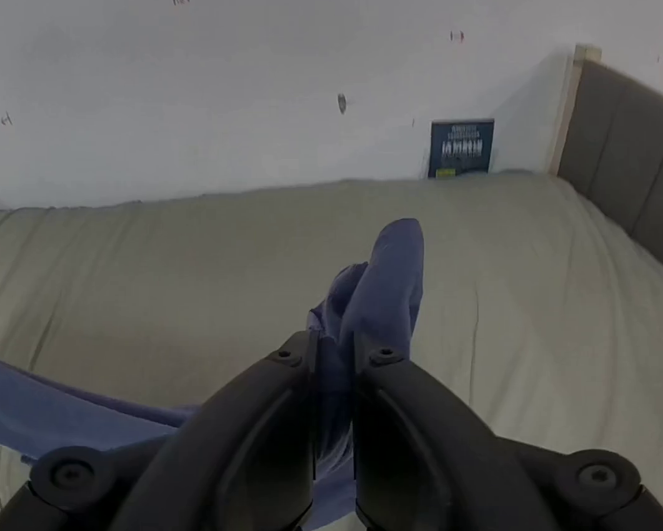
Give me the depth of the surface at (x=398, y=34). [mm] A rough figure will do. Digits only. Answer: 636
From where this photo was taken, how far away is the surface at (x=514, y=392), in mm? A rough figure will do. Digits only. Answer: 397
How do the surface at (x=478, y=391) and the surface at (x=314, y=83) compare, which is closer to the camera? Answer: surface at (x=478, y=391)
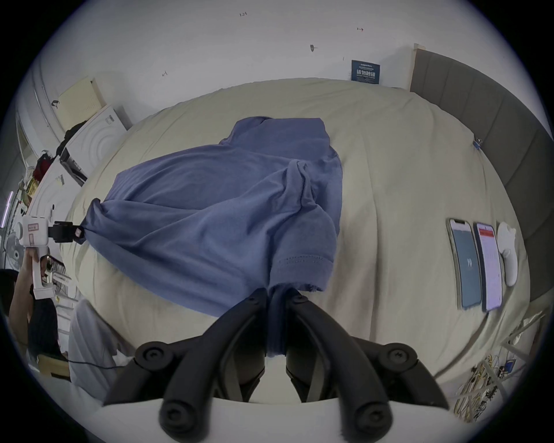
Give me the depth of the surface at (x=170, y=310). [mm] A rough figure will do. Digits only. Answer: 164
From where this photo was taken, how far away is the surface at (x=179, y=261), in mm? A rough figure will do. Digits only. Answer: 174
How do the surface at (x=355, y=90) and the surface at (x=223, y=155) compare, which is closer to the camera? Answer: surface at (x=223, y=155)
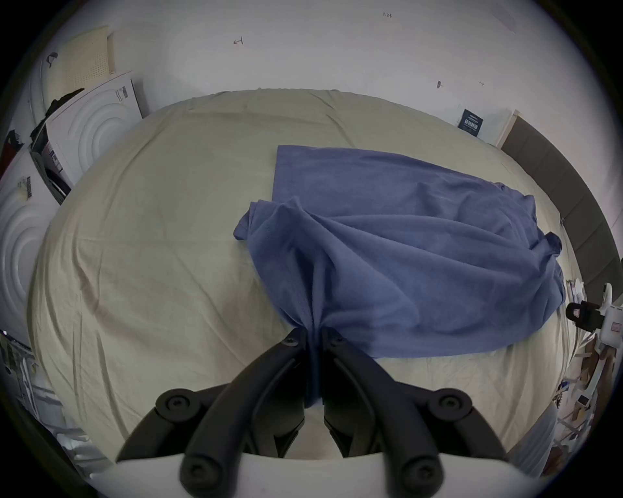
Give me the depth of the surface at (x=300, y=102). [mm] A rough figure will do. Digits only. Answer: 452
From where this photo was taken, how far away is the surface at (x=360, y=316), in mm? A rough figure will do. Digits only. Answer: 130
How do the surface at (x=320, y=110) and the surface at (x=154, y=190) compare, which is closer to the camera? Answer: surface at (x=154, y=190)
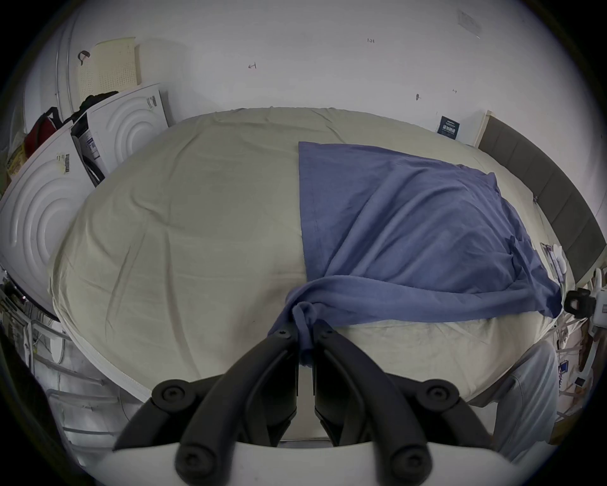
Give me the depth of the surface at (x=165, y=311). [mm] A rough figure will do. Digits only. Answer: 145
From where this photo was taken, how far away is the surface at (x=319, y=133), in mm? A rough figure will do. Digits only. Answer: 432
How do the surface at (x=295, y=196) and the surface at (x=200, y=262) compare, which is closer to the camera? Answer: surface at (x=200, y=262)
